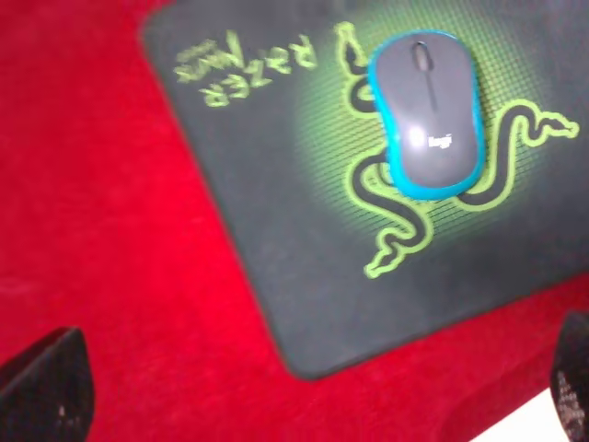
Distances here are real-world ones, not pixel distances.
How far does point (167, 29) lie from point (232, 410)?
0.238 meters

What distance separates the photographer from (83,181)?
1.147ft

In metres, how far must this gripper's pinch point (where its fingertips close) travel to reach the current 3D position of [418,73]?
0.223

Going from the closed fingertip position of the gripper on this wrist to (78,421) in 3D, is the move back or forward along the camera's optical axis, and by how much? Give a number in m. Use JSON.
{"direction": "back", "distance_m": 0.031}

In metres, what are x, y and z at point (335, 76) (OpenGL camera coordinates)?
(0.021, 0.088, -0.335)

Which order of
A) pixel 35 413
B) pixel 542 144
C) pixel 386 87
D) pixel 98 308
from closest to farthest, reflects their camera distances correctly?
pixel 35 413
pixel 386 87
pixel 542 144
pixel 98 308

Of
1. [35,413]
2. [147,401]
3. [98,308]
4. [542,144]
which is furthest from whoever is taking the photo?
[98,308]

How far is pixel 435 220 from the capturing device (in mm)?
341

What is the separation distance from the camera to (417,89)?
0.999ft

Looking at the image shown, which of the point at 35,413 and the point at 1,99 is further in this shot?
the point at 1,99

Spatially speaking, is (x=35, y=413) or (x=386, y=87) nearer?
(x=35, y=413)

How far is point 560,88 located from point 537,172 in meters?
0.050

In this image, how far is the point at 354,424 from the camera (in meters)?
0.354

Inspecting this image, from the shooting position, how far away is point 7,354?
359 mm

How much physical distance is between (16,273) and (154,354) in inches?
3.96

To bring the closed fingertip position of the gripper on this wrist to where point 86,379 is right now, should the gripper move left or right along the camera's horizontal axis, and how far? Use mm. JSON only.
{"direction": "left", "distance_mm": 43}

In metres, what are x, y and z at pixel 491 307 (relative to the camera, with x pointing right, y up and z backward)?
(0.118, -0.051, -0.344)

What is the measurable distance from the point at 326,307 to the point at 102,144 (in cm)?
17.1

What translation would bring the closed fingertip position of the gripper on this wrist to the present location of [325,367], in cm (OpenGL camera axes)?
(1.3, -6.0, -22.7)

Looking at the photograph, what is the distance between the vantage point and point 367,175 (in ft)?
1.115

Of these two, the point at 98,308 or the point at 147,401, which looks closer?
the point at 147,401

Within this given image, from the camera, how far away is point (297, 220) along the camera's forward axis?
344mm

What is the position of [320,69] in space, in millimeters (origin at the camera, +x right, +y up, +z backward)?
(12, 93, -335)

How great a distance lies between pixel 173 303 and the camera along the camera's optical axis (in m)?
0.353

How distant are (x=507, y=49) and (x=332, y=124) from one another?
0.364 feet

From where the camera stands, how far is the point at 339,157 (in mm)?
340

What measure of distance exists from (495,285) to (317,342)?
4.52 inches
